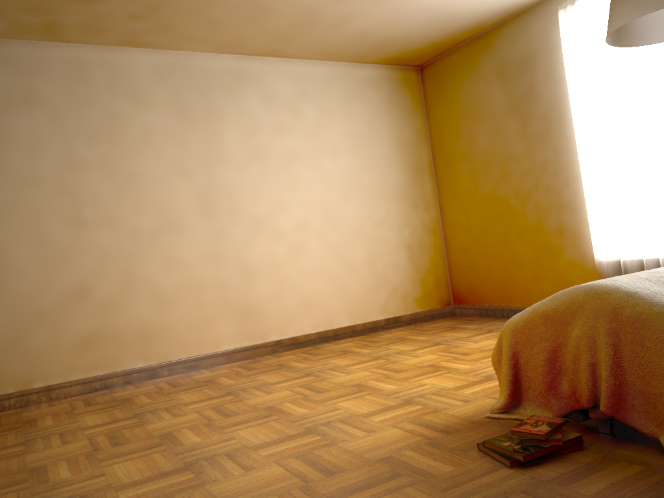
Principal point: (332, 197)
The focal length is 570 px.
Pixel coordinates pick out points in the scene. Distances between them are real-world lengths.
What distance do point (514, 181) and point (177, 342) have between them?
9.74ft

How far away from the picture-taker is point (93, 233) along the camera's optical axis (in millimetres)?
4052

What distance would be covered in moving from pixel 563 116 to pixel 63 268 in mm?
3770

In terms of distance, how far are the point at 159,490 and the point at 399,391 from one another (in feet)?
4.30

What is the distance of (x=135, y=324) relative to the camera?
13.5 ft

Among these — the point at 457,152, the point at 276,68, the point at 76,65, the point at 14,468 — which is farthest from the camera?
the point at 457,152

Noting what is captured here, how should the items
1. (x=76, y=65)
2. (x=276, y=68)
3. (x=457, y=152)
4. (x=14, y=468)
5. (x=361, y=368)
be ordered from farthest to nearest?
(x=457, y=152) → (x=276, y=68) → (x=76, y=65) → (x=361, y=368) → (x=14, y=468)

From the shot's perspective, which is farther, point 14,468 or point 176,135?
point 176,135

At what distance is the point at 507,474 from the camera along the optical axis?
1.74 m

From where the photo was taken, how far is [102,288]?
159 inches

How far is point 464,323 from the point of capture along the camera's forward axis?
4927 millimetres

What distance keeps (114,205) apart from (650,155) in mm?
3660

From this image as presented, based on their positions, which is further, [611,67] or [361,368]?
[611,67]

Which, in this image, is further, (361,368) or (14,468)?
(361,368)

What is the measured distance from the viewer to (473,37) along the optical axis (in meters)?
5.08

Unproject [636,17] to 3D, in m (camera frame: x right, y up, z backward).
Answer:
(1.07, 0.63, -2.00)

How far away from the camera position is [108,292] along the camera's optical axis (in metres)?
4.05

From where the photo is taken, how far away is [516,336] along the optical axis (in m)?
2.30

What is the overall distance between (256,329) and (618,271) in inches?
106

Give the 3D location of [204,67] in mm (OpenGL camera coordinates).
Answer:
(-1033, 1057, -4645)

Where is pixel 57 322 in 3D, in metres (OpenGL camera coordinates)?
(-1.85, -0.84, -3.86)

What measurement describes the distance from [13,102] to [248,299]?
2201mm

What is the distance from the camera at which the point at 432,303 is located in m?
5.41
